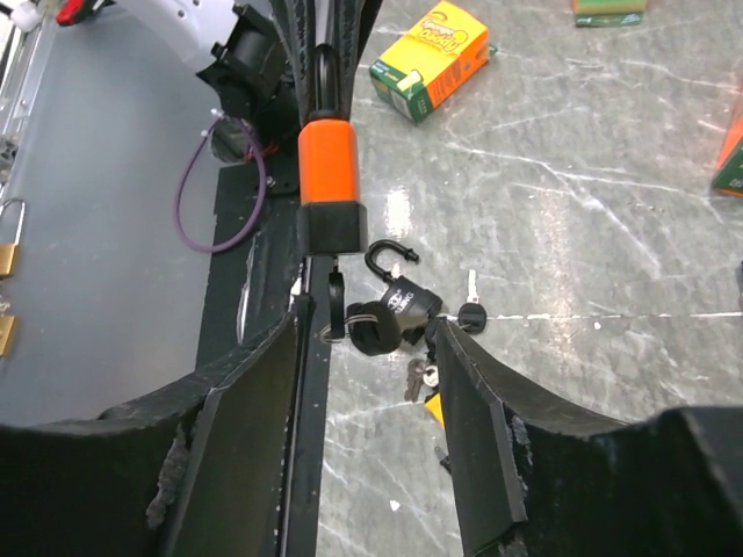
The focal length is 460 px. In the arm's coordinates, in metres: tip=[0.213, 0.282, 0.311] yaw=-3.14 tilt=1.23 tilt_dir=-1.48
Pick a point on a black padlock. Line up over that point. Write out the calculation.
Black padlock: at (406, 298)
Going straight down, the gripper lands at: (456, 400)
Error right in the picture ≈ -0.040 m
Error up in the picture ≈ 0.092 m
Picture right, in the arm's axes = (cos(yaw), sin(yaw)) = (cos(-3.14), sin(-3.14)) = (-1.000, -0.002)
Picture up, in the arm's axes = (-sin(yaw), cos(yaw)) = (0.002, -1.000)
Move = error right × picture right + error up × picture up = -0.040 × (-1.000, -0.002) + 0.092 × (0.002, -1.000) = (0.040, -0.092) m
New position = tip + move = (0.213, 0.282) + (0.040, -0.092) = (0.253, 0.190) m
Distance to move = √(0.040² + (-0.092)²) = 0.100 m
Lined up before moving (within 0.02 m)? 0.100 ≥ 0.02, so no
